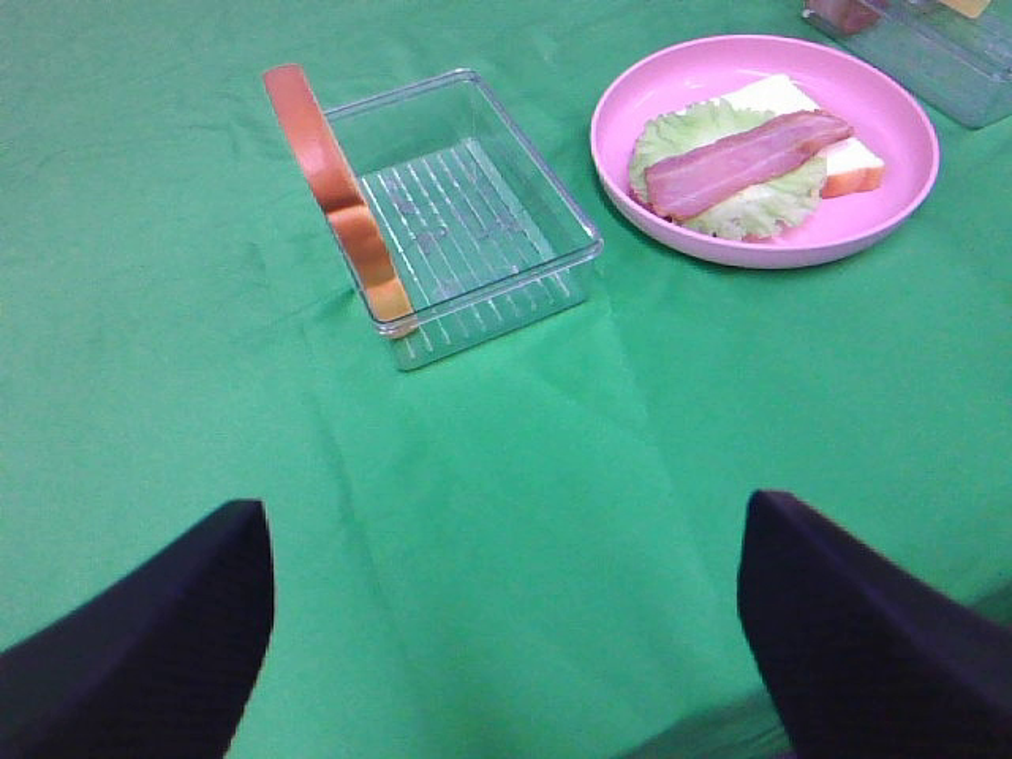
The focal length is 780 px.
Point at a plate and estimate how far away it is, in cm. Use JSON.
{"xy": [683, 75], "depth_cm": 56.0}
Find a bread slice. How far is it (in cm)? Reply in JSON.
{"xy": [856, 169], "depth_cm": 48.2}
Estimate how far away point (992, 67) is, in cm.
50.3
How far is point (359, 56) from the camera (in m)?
0.633
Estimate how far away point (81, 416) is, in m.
0.435
